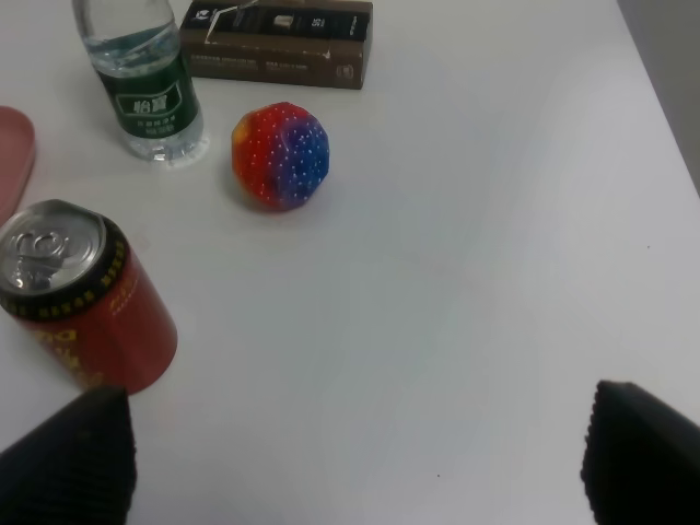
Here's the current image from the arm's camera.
Query: Distance-wise, which is closer to the fingertips: the bottle at (141, 76) or the ball at (280, 155)?
Result: The ball.
